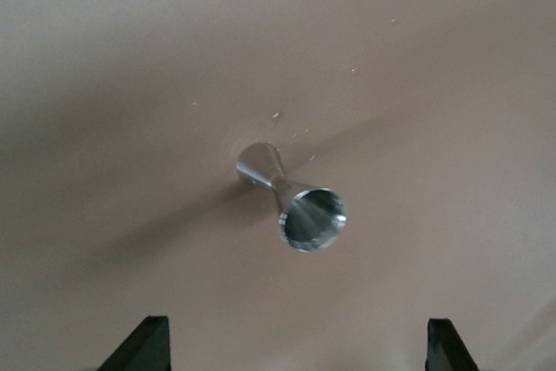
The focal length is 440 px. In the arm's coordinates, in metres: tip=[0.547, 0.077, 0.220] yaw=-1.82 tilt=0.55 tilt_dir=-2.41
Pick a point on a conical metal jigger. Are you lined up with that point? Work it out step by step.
Conical metal jigger: at (314, 217)
Where the gripper would land: (186, 145)
Error right in the picture ≈ 0.066 m
Error up in the picture ≈ -0.036 m
Picture right, in the arm's axes = (cos(yaw), sin(yaw)) = (cos(-1.82), sin(-1.82)) = (-0.247, -0.969)
Picture up, in the arm's axes = (-sin(yaw), cos(yaw)) = (0.969, -0.247)
Move = error right × picture right + error up × picture up = 0.066 × (-0.247, -0.969) + (-0.036) × (0.969, -0.247) = (-0.051, -0.055) m
Target = tip + move = (0.547, 0.077) + (-0.051, -0.055) = (0.496, 0.022) m
Distance to move = √((-0.051)² + (-0.055)²) = 0.075 m
Lined up (within 0.02 m)? 0.075 ≥ 0.02, so no
